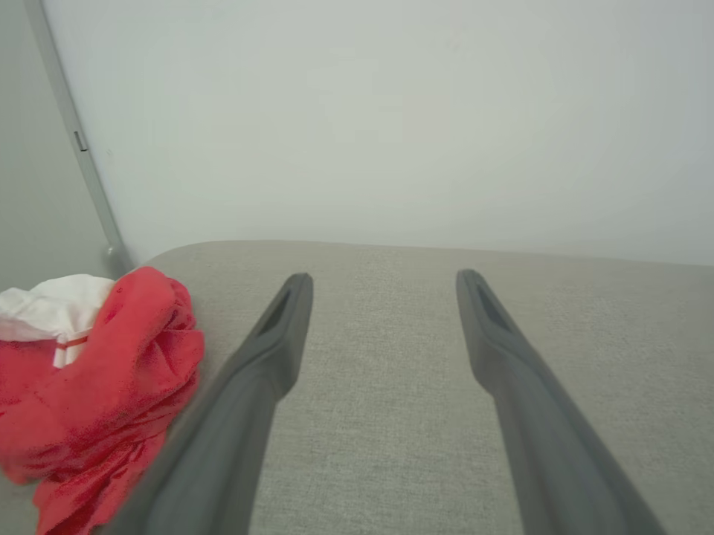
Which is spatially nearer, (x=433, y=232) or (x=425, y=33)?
(x=425, y=33)

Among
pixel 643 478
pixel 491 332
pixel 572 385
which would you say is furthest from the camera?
pixel 572 385

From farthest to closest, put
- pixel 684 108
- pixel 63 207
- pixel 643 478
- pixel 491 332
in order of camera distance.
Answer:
1. pixel 63 207
2. pixel 684 108
3. pixel 643 478
4. pixel 491 332

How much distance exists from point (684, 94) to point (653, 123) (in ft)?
0.191

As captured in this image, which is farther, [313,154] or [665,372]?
[313,154]

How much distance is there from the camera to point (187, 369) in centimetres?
25.4

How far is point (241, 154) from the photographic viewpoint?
2.178ft

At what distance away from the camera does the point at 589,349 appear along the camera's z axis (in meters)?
0.284

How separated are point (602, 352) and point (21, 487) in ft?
1.342

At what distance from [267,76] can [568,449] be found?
25.95 inches

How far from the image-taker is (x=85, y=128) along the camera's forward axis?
2.288 feet

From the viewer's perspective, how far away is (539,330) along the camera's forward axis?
0.309m

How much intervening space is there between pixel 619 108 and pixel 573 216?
185mm

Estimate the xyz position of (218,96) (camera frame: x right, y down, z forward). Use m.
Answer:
(-0.231, -0.287, 0.622)

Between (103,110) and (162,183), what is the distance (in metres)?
0.155

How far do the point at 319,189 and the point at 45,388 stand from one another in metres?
0.513

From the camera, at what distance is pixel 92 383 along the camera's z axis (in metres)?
0.211

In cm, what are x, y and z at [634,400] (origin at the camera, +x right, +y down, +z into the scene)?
(19.8, 9.6, 23.8)

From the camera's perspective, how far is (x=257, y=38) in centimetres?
56.7

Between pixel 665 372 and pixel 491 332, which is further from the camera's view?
pixel 665 372

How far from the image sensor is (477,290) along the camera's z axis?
0.090m

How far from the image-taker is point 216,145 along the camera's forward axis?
2.178 ft

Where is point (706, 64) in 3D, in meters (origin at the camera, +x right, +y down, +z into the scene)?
(0.520, -0.305, 0.455)
